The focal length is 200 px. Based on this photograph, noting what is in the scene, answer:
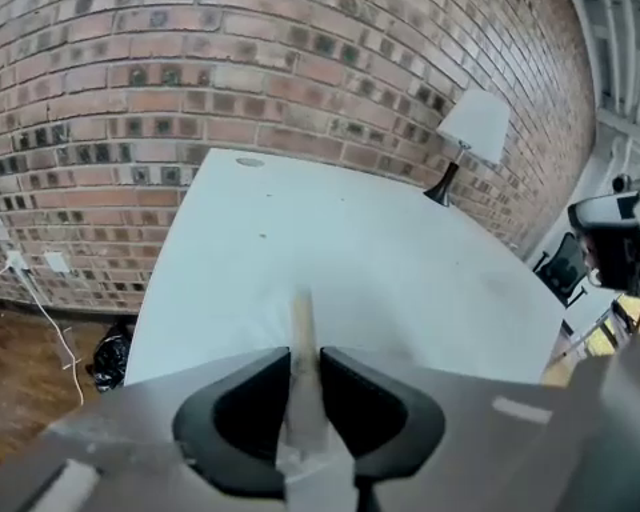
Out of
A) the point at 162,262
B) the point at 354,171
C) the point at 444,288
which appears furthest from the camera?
the point at 354,171

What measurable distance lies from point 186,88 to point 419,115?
2.090 ft

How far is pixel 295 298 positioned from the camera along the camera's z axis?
6.22 inches

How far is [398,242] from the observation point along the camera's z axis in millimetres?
288

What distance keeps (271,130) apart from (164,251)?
41.7cm

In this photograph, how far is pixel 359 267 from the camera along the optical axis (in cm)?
21.4

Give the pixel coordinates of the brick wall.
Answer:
(242, 47)

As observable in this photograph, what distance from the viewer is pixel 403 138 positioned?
0.554 meters

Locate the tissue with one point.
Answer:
(303, 316)

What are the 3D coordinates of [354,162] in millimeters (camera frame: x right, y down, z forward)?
(104, -277, 562)

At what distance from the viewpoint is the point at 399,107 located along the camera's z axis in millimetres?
484

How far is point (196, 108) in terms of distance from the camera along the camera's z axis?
33.5 cm

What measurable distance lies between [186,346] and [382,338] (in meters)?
0.141

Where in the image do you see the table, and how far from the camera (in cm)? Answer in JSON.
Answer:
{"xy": [400, 260], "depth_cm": 25.1}

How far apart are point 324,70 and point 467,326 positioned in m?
0.561

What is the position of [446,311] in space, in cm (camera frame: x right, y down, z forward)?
(13.8, 6.1, 20.2)

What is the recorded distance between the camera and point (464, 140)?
441mm

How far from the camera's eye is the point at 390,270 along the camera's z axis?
0.228 metres

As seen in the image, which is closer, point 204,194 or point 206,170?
point 204,194

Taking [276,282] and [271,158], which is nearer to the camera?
[276,282]
